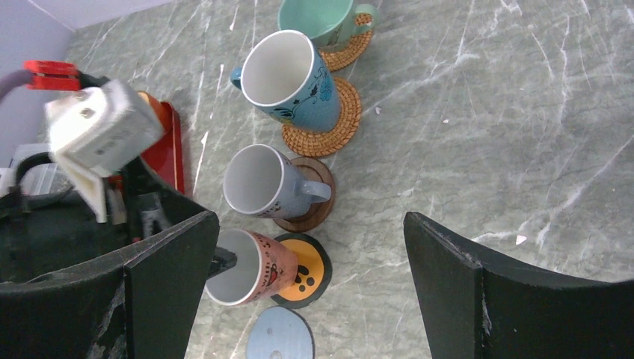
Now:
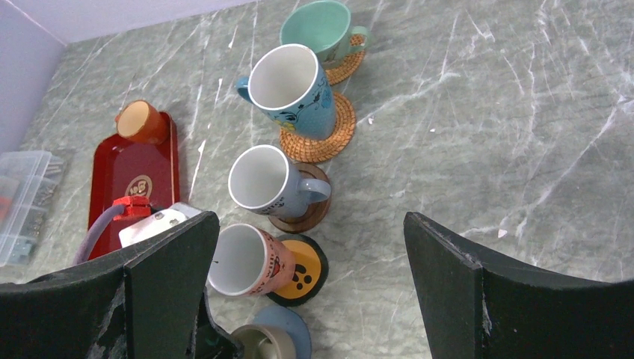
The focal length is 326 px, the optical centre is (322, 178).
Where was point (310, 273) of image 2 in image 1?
[313, 275]
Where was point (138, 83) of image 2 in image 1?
[142, 70]
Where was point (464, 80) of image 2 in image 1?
[484, 62]
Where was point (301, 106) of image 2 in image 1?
[296, 102]
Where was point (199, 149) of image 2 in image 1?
[202, 141]
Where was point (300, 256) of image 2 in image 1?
[303, 257]
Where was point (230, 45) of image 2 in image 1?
[231, 27]
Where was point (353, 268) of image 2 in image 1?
[357, 272]
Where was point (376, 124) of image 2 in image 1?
[384, 114]
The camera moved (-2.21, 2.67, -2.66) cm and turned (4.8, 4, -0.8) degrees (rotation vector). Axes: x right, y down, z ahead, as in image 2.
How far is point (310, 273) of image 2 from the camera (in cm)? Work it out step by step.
Same point in image 1: (313, 275)
Lens distortion: small
Corrected for the turn = (313, 275) rotated by (-4.8, -4, 0.8) degrees = (288, 306)
Parallax in y = 306 - 273 = 33 px
Pixels from centre = 306 - 178 = 128 px
Depth = (focal length * move down - pixels from centre * move ahead) / parallax = (326 * 2.67 - 128 * (-2.66)) / 33 = (870.42 - (-340.48)) / 33 = 1210.9 / 33 = 36.7 cm
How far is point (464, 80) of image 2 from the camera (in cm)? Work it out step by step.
Same point in image 1: (484, 62)
Lens distortion: small
Corrected for the turn = (484, 62) rotated by (-4.8, -4, 0.8) degrees = (454, 97)
Parallax in y = 97 - 80 = 17 px
Pixels from centre = 97 - 178 = -81 px
Depth = (focal length * move down - pixels from centre * move ahead) / parallax = (326 * 2.67 - (-81) * (-2.66)) / 17 = (870.42 - 215.46) / 17 = 654.96 / 17 = 38.5 cm
